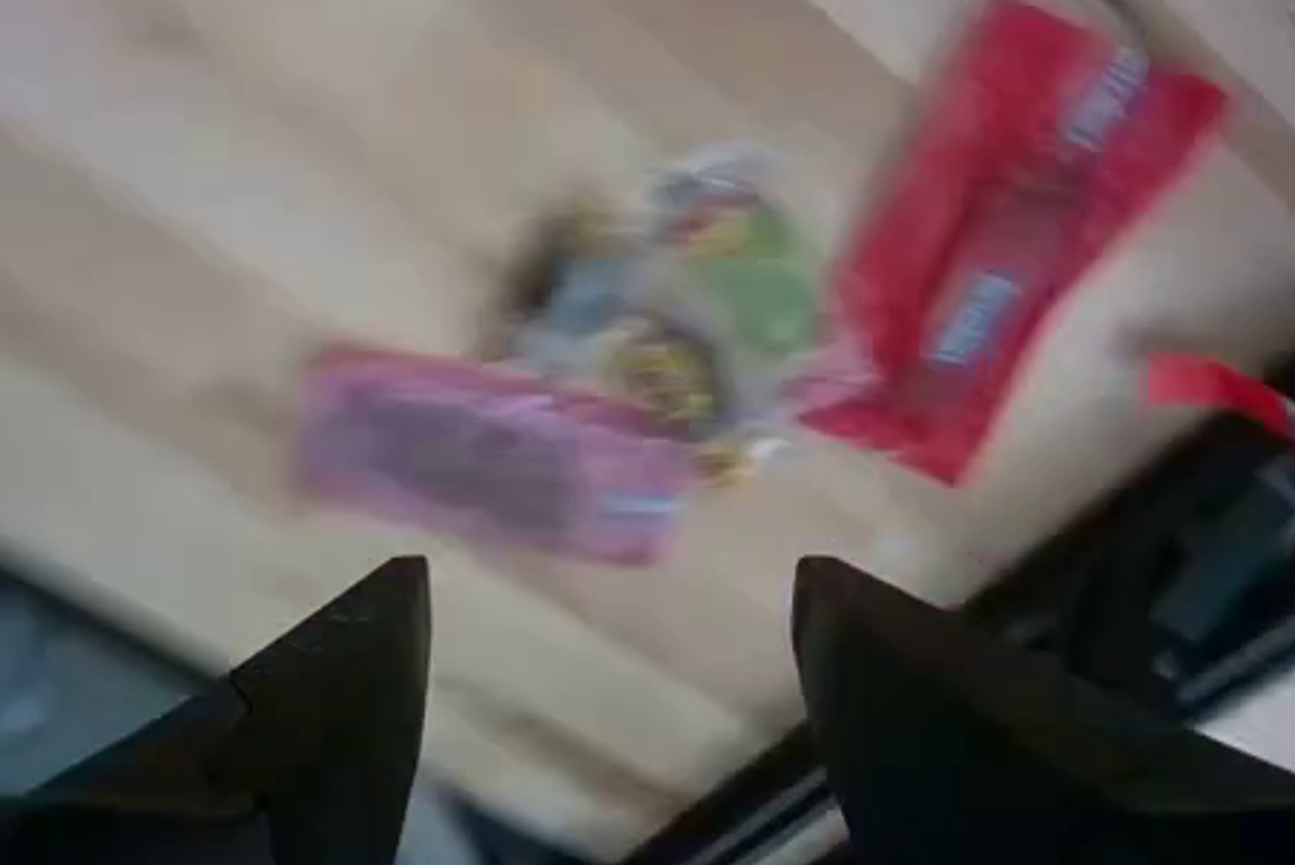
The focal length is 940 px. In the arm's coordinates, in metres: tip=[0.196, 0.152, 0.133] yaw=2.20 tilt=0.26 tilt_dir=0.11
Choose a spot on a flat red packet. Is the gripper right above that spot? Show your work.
Flat red packet: at (1006, 225)
Where the gripper would land: (669, 210)
Gap right in the picture ≈ 0.079 m
Gap up in the picture ≈ 0.001 m
Picture right, in the arm's axes = (cos(yaw), sin(yaw)) = (cos(2.20), sin(2.20)) = (-0.589, 0.808)
Picture up, in the arm's axes = (-sin(yaw), cos(yaw)) = (-0.808, -0.589)
Move = gap right × picture right + gap up × picture up = 0.079 × (-0.589, 0.808) + 0.001 × (-0.808, -0.589) = (-0.047, 0.063) m
Goal = tip + move = (0.196, 0.152) + (-0.047, 0.063) = (0.149, 0.215) m
Distance to move = √((-0.047)² + 0.063²) = 0.079 m
Lined up (within 0.02 m)? 0.079 ≥ 0.02, so no
